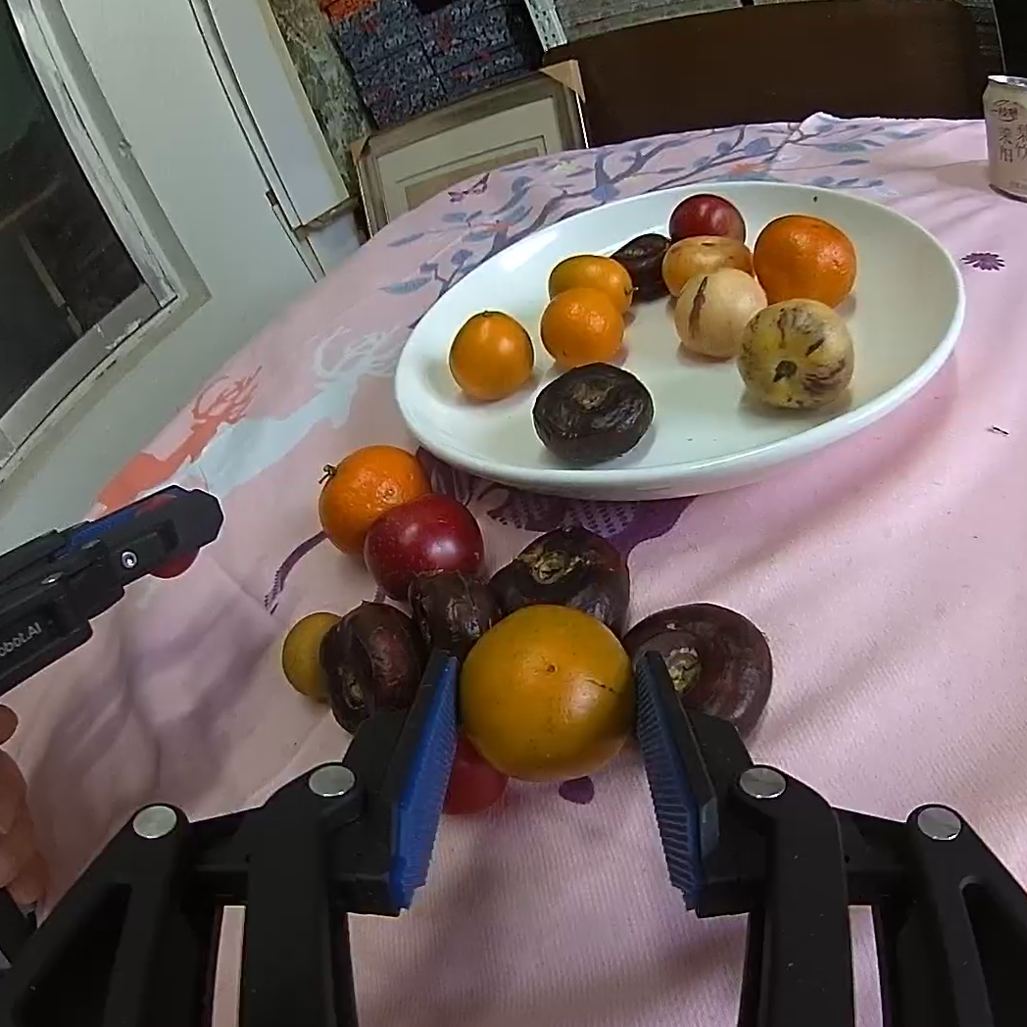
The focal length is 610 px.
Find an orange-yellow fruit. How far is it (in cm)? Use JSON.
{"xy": [546, 690], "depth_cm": 11.1}
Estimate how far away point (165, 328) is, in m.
1.116
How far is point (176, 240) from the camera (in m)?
1.075
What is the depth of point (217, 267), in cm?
117.1
